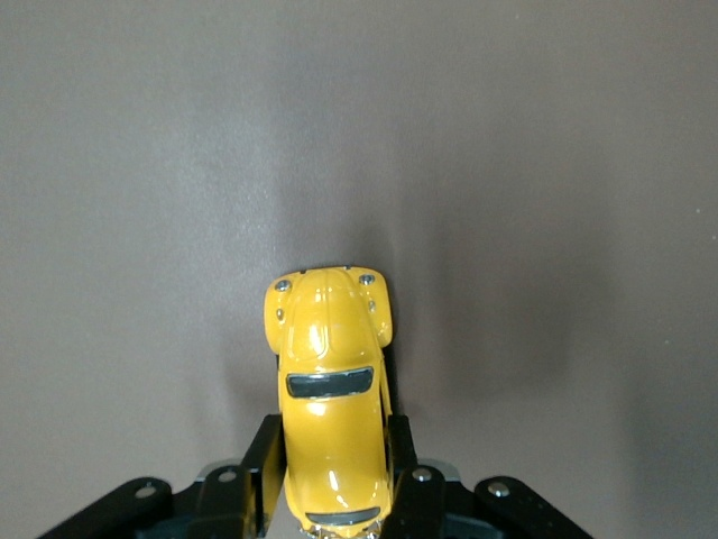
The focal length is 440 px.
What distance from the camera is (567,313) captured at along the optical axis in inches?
7.01

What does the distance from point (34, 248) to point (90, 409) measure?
0.068 m

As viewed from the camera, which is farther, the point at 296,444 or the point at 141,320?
the point at 141,320

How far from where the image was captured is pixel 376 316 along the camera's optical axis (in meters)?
0.159

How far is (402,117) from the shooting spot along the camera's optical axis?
17.1 cm

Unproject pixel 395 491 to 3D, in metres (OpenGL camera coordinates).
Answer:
(0.009, -0.057, -0.113)

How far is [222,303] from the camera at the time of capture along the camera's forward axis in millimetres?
175

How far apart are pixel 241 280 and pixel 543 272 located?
0.122 m

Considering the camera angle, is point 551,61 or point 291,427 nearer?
point 291,427

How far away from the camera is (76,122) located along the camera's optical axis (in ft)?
0.553

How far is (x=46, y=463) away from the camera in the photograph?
17.8cm

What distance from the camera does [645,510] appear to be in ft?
0.606

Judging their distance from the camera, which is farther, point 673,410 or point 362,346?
point 673,410

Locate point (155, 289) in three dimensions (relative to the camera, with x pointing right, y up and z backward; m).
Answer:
(-0.083, -0.006, -0.174)

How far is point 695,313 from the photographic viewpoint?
17.9cm

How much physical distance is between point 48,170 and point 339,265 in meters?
0.120

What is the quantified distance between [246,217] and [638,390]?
17.7 cm

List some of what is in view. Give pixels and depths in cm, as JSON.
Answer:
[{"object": "car", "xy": [330, 337], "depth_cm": 14.6}]
